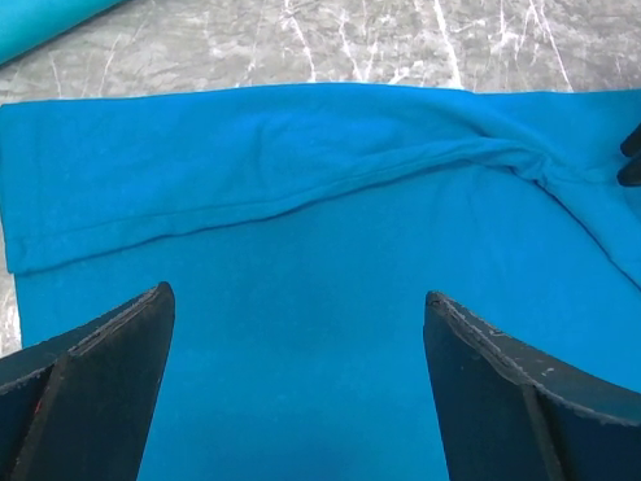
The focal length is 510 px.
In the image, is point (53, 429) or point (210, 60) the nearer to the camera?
point (53, 429)

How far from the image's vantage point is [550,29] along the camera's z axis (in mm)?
452

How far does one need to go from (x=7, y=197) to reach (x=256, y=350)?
17.1cm

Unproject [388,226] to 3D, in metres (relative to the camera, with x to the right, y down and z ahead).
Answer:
(0.048, -0.010, 0.358)

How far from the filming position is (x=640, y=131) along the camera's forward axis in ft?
1.263

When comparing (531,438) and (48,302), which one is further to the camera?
(48,302)

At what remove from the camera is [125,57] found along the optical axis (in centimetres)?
33.8

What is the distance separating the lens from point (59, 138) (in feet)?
1.008

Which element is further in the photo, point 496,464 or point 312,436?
point 312,436

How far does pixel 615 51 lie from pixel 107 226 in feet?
1.528

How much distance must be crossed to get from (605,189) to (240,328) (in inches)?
12.49

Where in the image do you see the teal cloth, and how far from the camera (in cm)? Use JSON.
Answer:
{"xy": [332, 263], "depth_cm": 34.0}

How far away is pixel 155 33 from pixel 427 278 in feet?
0.835

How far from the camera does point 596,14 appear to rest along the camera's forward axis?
0.473 metres

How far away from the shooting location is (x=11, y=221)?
29.0cm

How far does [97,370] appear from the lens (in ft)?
0.326

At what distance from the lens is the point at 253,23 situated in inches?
14.61

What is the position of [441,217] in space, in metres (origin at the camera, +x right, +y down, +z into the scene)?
(0.088, -0.017, 0.371)
